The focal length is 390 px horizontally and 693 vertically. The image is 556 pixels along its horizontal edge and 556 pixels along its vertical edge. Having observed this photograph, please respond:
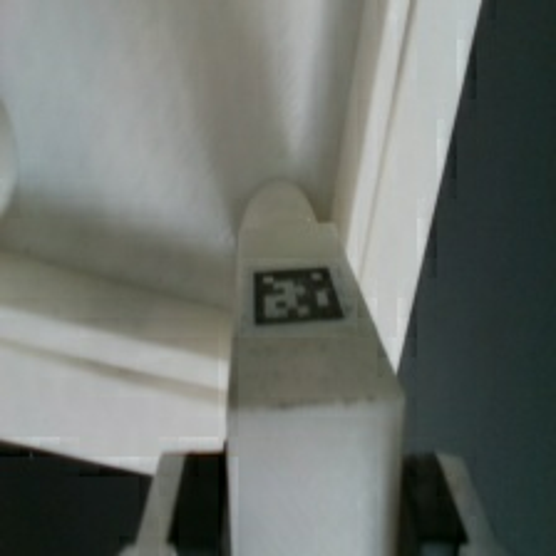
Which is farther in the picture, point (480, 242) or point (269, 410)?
point (480, 242)

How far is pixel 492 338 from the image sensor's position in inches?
7.28

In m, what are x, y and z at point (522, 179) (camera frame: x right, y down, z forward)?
(0.104, -0.023, 0.170)

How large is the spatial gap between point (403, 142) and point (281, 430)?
8.6 cm

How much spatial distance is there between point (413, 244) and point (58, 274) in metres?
0.129

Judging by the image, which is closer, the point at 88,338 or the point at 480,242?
the point at 88,338

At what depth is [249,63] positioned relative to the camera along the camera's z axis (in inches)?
5.67

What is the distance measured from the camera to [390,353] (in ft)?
0.476

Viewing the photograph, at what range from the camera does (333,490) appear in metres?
0.065

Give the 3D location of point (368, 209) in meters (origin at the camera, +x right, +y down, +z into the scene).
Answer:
(0.029, -0.012, 0.133)

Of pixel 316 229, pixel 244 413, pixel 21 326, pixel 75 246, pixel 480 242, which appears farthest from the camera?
pixel 480 242

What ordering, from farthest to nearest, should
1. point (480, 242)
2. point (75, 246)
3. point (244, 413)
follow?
point (480, 242), point (75, 246), point (244, 413)

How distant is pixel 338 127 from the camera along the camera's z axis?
6.01 inches

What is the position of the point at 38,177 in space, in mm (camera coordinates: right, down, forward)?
(-88, -20, 143)

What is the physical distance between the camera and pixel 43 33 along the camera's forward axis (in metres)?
0.134

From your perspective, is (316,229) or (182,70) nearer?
(316,229)

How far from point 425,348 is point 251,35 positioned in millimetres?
110

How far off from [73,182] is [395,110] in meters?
0.115

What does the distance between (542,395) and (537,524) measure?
0.156ft

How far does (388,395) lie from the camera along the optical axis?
6.5cm

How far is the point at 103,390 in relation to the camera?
136 mm

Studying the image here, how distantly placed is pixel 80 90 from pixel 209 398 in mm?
76

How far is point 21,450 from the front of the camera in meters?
0.166
